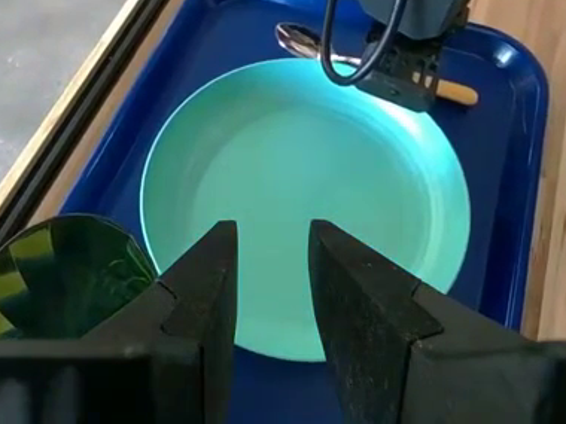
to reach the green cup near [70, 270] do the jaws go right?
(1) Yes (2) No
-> (2)
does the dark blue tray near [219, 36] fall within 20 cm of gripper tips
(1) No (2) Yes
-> (1)
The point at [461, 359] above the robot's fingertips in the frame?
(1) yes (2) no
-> (2)
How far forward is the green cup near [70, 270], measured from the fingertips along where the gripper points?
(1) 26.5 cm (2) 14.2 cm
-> (2)
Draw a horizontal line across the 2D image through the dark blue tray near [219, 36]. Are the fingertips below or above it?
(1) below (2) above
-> (1)
